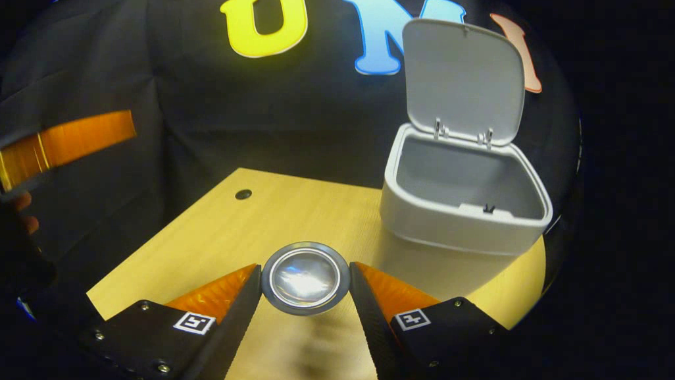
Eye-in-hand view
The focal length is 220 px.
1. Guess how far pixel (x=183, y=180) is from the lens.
Roughly 77.9 cm
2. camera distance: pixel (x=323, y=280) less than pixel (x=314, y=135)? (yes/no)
Yes
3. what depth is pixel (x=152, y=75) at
Roughly 46.8 cm
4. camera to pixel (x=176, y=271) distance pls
Roughly 31.3 cm
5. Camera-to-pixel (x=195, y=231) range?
Roughly 41.4 cm
